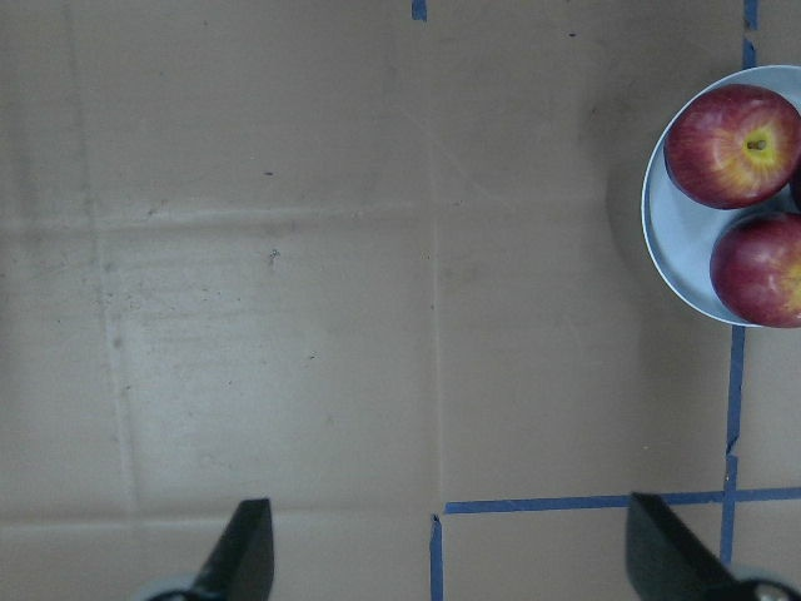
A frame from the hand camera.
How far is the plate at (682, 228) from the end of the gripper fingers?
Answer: About 34.7 cm
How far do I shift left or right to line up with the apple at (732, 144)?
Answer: Right: 18.9 cm
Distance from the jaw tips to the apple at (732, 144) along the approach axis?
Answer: About 21.0 cm
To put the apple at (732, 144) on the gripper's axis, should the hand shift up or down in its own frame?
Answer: Up
